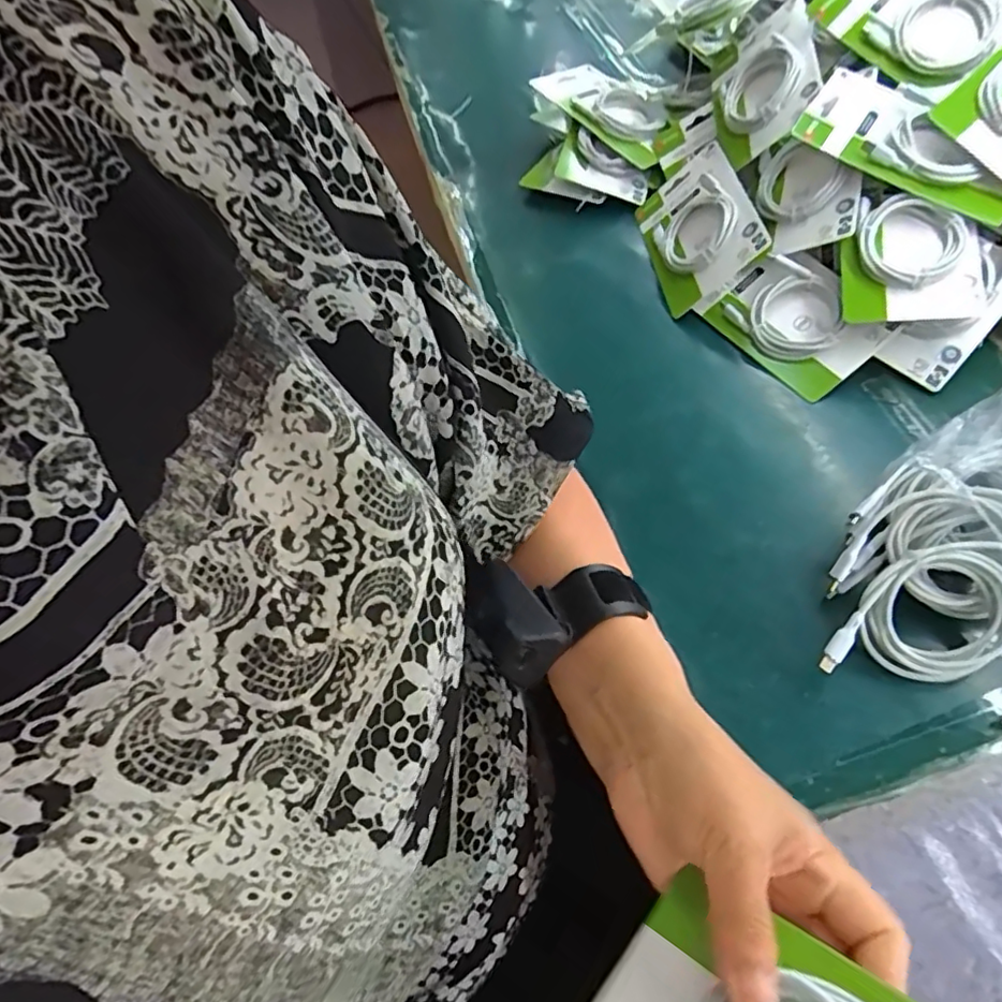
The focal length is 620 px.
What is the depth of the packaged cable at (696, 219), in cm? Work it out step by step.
Endpoints: (667, 180), (728, 292)
Real size ≈ 12.1 cm
Size in pixels = √((728 - 667)² + (292 - 180)²) = 128 px
Depth = focal length × real size / size in pixels = 620 × 12.1 / 128 = 58.6 cm
